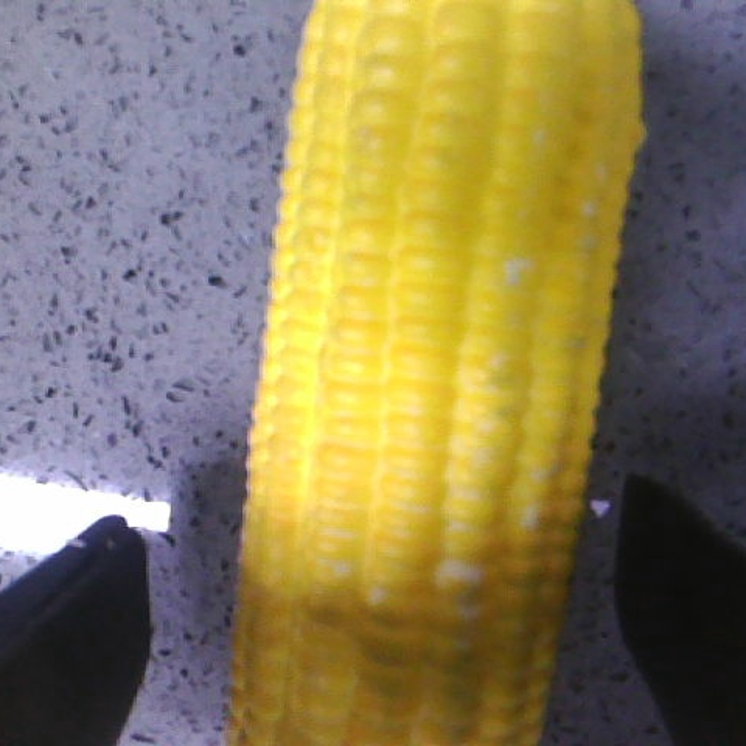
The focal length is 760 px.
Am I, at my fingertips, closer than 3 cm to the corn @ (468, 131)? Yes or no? no
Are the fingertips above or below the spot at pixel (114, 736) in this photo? above
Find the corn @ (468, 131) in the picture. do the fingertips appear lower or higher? lower
